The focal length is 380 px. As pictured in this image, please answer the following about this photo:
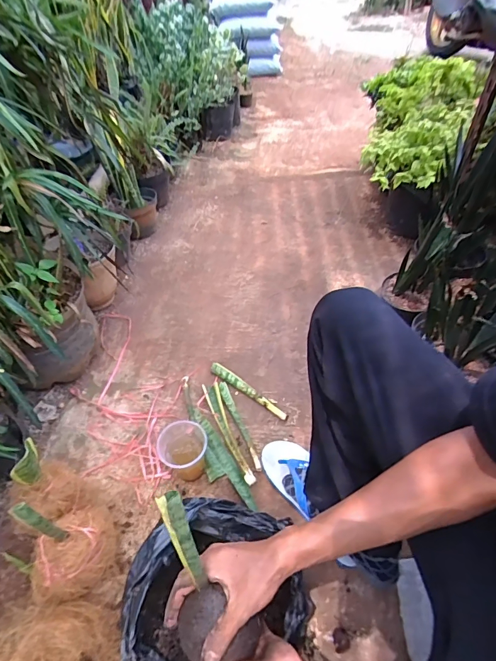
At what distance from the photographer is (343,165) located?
1700mm

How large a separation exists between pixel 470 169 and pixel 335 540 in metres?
0.98

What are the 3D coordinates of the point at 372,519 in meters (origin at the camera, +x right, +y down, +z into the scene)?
(0.128, 0.194, 0.395)

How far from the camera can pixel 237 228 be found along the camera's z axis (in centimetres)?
141.8

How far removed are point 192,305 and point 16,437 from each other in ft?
1.81

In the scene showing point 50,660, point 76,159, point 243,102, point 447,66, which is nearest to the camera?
point 50,660

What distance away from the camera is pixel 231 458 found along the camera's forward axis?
2.602ft

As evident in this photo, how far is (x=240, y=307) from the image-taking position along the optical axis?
110.3cm

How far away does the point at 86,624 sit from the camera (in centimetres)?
58.2

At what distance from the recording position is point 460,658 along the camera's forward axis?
0.35 m

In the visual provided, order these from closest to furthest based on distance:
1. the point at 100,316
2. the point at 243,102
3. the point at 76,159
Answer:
the point at 100,316
the point at 76,159
the point at 243,102

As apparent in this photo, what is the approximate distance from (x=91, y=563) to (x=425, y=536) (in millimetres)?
508

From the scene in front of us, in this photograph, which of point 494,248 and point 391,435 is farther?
point 494,248

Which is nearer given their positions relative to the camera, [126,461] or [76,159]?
[126,461]

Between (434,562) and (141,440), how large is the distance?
60.1 centimetres

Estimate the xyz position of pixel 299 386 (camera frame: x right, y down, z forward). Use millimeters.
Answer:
(122, 134, 917)

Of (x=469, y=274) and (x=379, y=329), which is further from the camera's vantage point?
(x=469, y=274)

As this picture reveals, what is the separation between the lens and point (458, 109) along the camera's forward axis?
3.816ft

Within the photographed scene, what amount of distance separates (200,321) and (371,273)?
1.770ft

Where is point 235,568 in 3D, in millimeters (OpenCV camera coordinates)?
(-14, 252, 407)

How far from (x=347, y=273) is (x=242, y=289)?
1.072ft

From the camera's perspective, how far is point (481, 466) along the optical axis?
14.69 inches

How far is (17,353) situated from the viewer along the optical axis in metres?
0.60
